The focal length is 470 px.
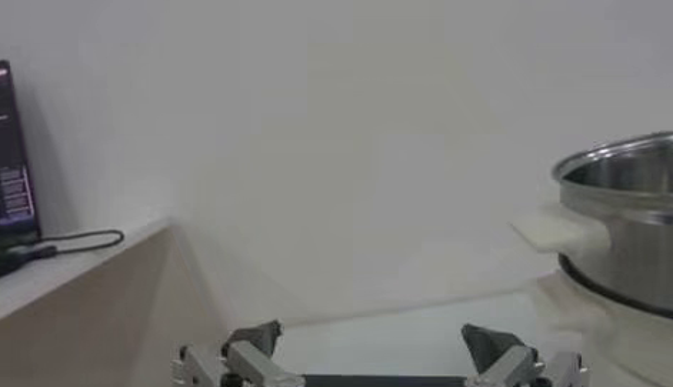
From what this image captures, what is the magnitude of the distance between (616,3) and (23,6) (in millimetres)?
798

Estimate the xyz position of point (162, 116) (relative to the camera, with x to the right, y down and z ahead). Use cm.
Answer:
(-24.8, -10.9, 68.6)

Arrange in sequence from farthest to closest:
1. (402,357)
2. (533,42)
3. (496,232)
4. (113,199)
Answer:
1. (113,199)
2. (496,232)
3. (533,42)
4. (402,357)

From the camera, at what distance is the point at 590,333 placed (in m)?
0.32

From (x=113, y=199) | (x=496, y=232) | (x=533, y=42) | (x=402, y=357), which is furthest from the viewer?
(x=113, y=199)

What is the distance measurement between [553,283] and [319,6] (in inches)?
17.98

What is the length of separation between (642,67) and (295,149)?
1.524ft

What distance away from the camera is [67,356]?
2.560 feet

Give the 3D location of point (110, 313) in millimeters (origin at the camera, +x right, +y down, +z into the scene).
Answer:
(-360, 192, 753)

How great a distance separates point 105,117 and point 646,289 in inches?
27.32

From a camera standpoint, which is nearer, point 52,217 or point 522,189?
point 522,189

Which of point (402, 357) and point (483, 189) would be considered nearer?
point (402, 357)

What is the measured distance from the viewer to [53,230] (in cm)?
73.6

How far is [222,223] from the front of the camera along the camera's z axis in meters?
0.70

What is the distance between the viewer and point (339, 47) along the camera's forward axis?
63.7cm

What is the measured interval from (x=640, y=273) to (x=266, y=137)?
0.50 metres

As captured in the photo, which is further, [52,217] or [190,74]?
[52,217]

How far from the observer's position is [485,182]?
638 mm

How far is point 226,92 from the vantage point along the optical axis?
66.7cm

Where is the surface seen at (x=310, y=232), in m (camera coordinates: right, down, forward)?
(-0.037, 0.056, 0.684)

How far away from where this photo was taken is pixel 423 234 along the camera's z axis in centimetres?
66.3

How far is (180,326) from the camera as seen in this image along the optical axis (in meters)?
0.74

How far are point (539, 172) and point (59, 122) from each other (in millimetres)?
691
